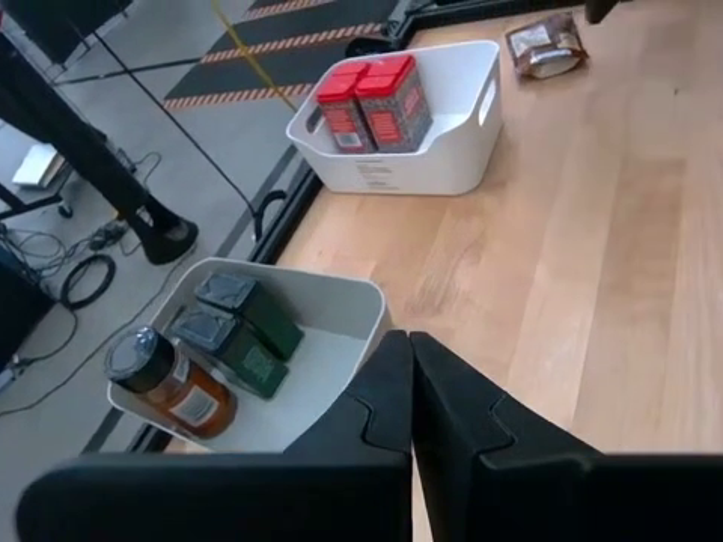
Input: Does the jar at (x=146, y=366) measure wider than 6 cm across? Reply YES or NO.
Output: NO.
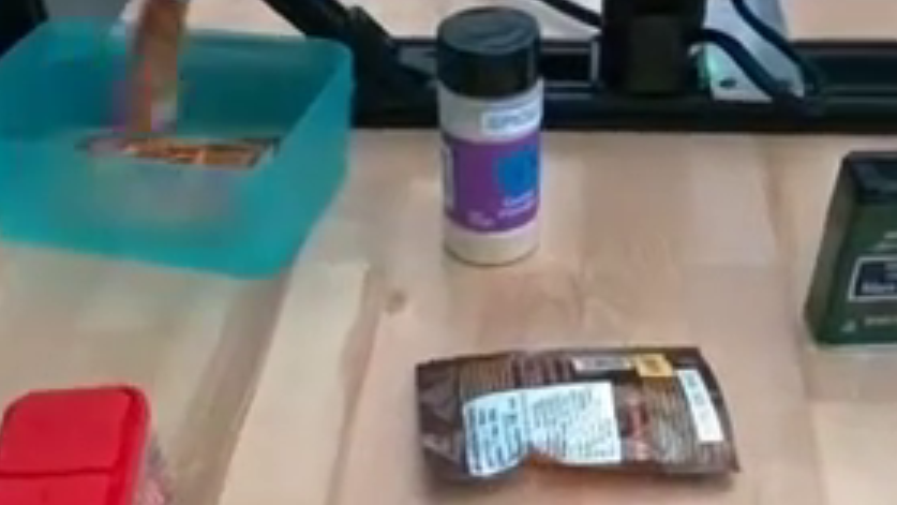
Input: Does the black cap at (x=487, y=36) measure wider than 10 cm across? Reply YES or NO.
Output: NO.
